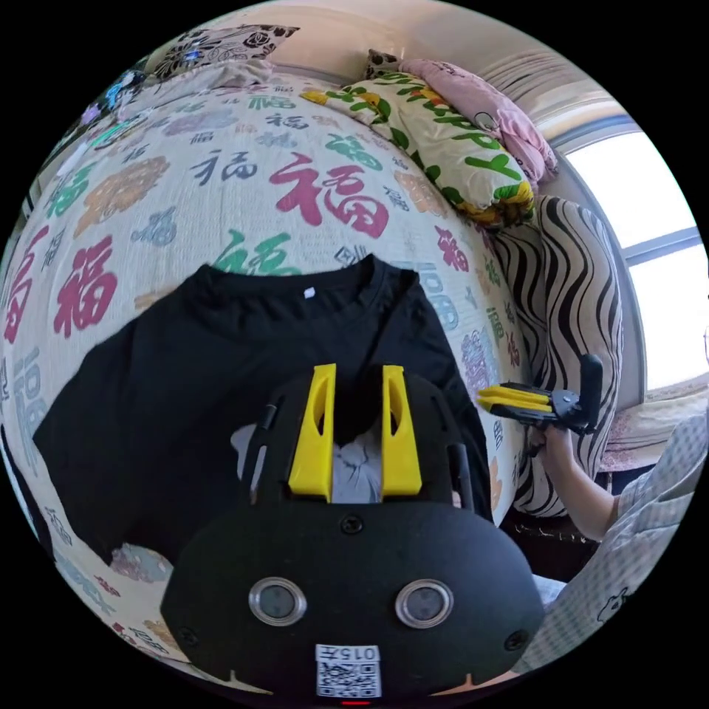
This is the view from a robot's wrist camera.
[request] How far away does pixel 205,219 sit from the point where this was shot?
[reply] The distance from the camera to pixel 205,219 comes out to 185 mm.
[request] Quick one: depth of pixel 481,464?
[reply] The depth of pixel 481,464 is 351 mm.
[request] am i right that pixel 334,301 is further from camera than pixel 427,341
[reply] no
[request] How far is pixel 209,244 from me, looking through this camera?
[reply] The z-distance from the camera to pixel 209,244 is 186 mm.
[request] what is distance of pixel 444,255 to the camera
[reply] The camera depth at pixel 444,255 is 414 mm.
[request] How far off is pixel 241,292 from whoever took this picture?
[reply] As far as I can tell, pixel 241,292 is 191 mm from the camera.
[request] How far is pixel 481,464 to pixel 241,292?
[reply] The distance from pixel 481,464 to pixel 241,292 is 498 mm.
